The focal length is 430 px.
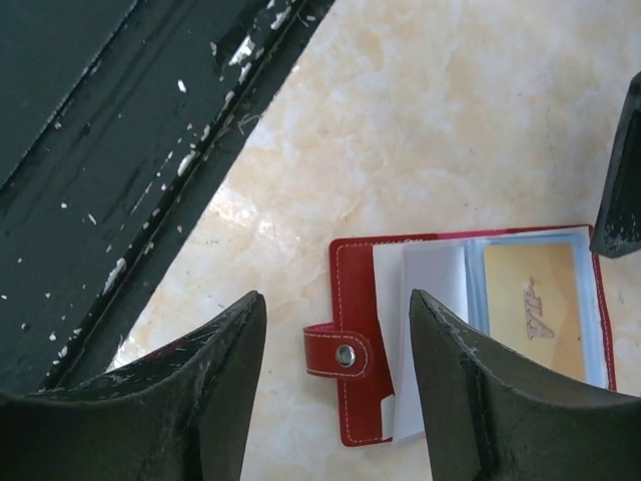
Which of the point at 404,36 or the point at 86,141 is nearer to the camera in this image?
the point at 86,141

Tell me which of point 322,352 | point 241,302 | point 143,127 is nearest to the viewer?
point 241,302

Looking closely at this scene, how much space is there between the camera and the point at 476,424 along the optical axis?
0.250 ft

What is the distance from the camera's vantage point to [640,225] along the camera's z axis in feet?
0.582

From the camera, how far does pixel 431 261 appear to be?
0.212 meters

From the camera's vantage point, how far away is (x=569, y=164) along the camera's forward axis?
0.248m

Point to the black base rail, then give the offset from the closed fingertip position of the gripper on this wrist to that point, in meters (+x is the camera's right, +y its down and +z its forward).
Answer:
(44,150), offset (-0.135, -0.063, 0.061)

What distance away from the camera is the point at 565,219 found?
244mm

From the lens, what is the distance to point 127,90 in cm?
21.8

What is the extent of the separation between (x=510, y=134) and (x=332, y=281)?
135mm

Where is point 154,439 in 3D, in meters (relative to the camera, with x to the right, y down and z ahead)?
(-0.024, 0.029, 0.064)

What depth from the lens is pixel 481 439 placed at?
0.242 ft

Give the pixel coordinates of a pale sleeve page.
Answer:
(433, 291)

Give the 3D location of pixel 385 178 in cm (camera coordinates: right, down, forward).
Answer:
(3.5, -3.3, 23.3)

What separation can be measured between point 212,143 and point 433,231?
0.124 metres

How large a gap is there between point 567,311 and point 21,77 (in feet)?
0.973

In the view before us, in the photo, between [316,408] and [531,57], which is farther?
[531,57]

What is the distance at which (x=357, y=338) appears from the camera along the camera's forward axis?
18.9cm

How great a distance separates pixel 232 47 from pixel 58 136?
3.73 inches
